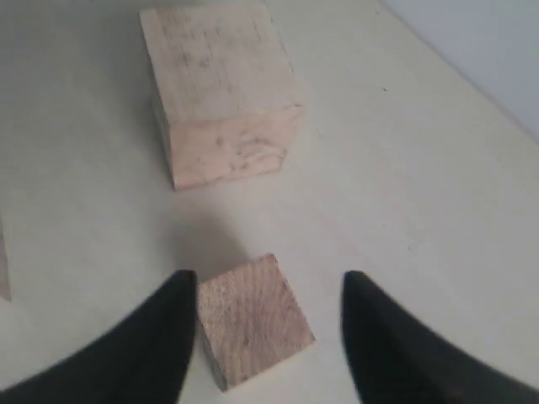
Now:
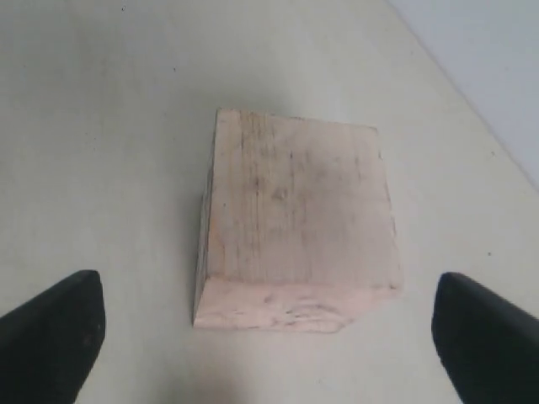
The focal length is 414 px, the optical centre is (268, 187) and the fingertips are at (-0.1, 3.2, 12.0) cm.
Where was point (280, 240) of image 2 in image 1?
[213, 93]
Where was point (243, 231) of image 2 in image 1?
[185, 92]
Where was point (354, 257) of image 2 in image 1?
[269, 95]
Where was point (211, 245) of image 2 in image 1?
[167, 107]
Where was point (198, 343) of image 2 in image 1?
[184, 201]
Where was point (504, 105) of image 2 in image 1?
out of view
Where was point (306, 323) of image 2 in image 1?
[255, 163]
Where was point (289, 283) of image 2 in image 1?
[226, 118]
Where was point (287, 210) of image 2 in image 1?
[212, 72]
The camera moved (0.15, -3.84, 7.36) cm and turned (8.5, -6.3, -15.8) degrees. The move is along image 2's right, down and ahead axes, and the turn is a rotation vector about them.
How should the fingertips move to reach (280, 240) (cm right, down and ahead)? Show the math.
Same point in image 1: (213, 93)
Lens distortion: small
Without the rotation = (213, 93) rotated by (-8.5, 6.3, 15.8) degrees = (278, 151)
Shift in y = 151 − 240 = -89 px
Pixels from centre = 151 − 187 = -36 px
Depth = (focal length × move down − pixels from centre × move ahead) / shift = (414 × (-3.84) − (-36) × 7.36) / (-89) = (-1589.76 − (-264.96)) / (-89) = -1324.8 / (-89) = 14.9 cm
Right of the camera = (x − centre x) × depth / focal length = (280 − 268) × 14.9 / 414 = 0.4 cm
Down from the camera = (y − centre y) × depth / focal length = (240 − 187) × 14.9 / 414 = 1.9 cm
From the fingertips = (right, down, depth) − fingertips = (0.4, 1.9, 14.9) − (-0.1, 3.2, 12.0) = (0.5, -1.3, 2.9) cm
Would closing now pinch that exact spot? no
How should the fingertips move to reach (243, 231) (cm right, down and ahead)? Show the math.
Same point in image 1: (185, 92)
Lens distortion: small
Without the rotation = (185, 92) rotated by (-8.5, 6.3, 15.8) degrees = (252, 143)
Shift in y = 143 − 231 = -88 px
Pixels from centre = 143 − 187 = -44 px
Depth = (focal length × move down − pixels from centre × move ahead) / shift = (414 × (-3.84) − (-44) × 7.36) / (-88) = (-1589.76 − (-323.84)) / (-88) = -1265.92 / (-88) = 14.4 cm
Right of the camera = (x − centre x) × depth / focal length = (243 − 268) × 14.4 / 414 = -0.9 cm
Down from the camera = (y − centre y) × depth / focal length = (231 − 187) × 14.4 / 414 = 1.5 cm
From the fingertips = (right, down, depth) − fingertips = (-0.9, 1.5, 14.4) − (-0.1, 3.2, 12.0) = (-0.8, -1.7, 2.4) cm
Would closing now pinch that exact spot? no
